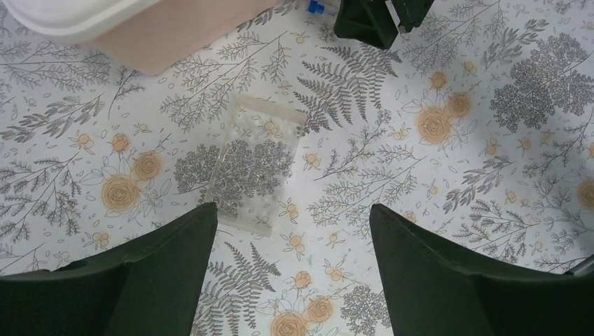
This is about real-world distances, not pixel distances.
Measure pixel (506, 50) to pixel (47, 241), straight line. Round it.

roughly 58 cm

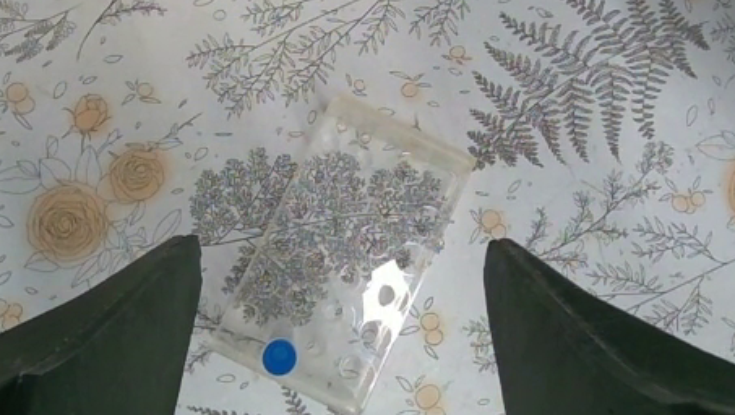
Measure pixel (101, 391) to pixel (709, 151), straight line. Round it.

roughly 37 cm

